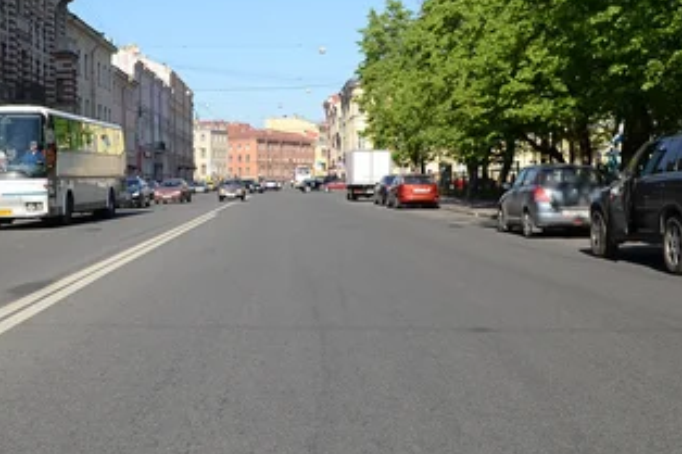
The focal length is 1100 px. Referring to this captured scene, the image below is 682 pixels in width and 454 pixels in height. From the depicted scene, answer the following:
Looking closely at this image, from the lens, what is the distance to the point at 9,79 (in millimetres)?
50382

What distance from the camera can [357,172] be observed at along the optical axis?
2757 inches

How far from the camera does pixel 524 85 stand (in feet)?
107

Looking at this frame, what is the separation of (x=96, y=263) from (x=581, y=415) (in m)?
10.6

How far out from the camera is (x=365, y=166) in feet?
228

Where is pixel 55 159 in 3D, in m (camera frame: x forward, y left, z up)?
(28.39, 7.49, 1.76)

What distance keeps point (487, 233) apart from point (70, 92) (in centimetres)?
4673

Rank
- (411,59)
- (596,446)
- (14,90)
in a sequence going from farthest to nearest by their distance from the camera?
(411,59) → (14,90) → (596,446)

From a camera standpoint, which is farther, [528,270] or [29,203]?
[29,203]

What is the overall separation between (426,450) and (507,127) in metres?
33.3

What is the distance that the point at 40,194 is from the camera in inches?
1077

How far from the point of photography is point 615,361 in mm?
7499

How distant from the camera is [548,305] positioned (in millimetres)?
10733

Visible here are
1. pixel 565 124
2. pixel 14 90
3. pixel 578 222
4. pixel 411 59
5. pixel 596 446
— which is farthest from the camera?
pixel 411 59

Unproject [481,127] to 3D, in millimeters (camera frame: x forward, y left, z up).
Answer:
(37725, -4743, 3409)

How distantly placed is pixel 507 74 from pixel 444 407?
2858cm

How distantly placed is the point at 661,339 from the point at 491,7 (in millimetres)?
26252

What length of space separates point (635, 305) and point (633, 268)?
483 centimetres

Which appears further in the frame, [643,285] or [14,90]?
[14,90]

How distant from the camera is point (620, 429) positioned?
5.53 metres

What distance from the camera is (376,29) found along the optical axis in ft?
239

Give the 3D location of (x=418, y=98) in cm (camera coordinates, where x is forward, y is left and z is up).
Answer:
(5123, -356, 596)

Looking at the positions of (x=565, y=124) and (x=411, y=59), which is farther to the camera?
(x=411, y=59)
